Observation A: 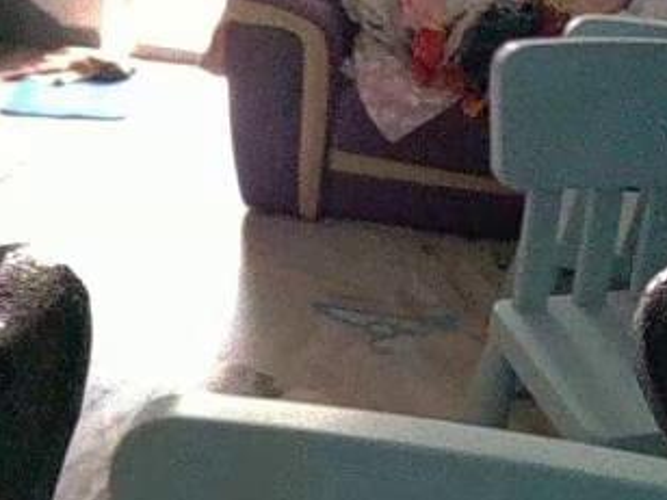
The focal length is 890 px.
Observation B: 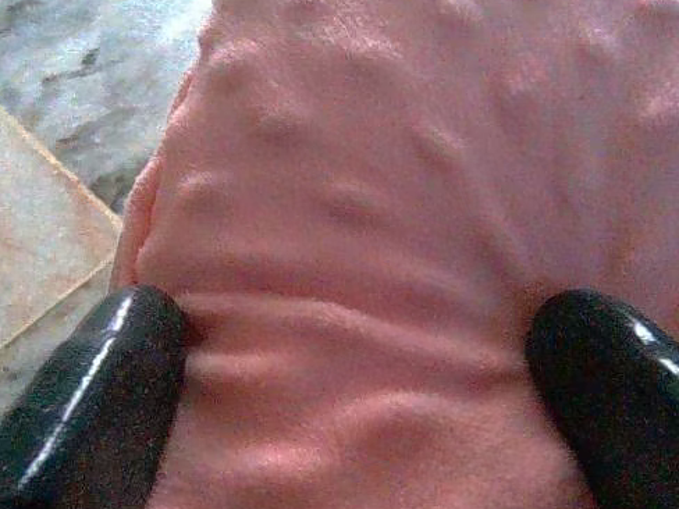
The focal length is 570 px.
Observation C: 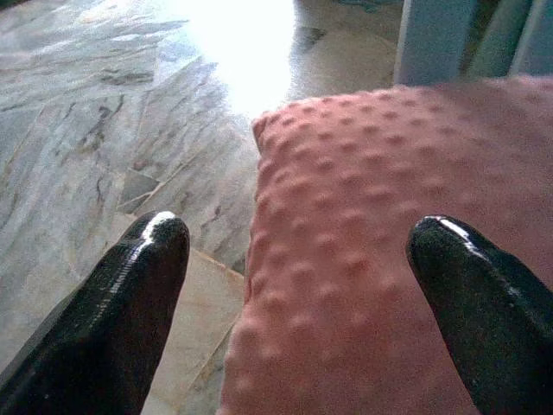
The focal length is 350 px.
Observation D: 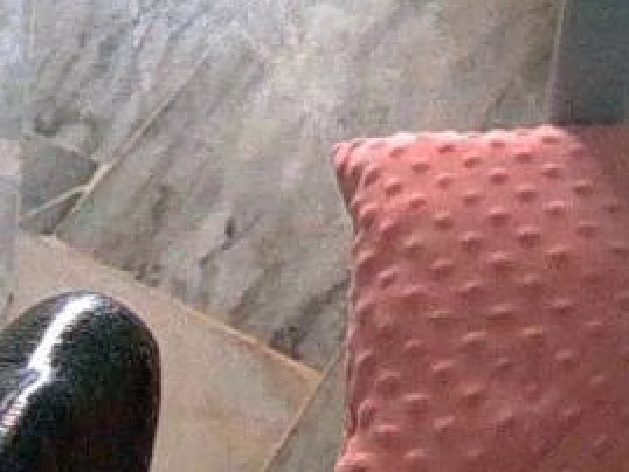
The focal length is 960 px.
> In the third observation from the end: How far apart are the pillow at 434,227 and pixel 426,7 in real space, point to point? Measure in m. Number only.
0.038
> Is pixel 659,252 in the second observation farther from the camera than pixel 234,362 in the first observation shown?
No.
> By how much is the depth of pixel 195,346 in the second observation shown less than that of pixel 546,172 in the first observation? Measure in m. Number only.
1.052
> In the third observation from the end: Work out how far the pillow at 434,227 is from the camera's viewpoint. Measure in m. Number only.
0.096
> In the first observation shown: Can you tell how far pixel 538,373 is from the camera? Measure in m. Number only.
1.108
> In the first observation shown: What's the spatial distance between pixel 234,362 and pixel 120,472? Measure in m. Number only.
1.144
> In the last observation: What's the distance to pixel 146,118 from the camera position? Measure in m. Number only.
1.076
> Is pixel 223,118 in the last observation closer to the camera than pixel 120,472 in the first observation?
No.
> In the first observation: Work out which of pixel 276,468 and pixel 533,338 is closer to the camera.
pixel 276,468
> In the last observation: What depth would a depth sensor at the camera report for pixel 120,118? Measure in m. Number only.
1.080
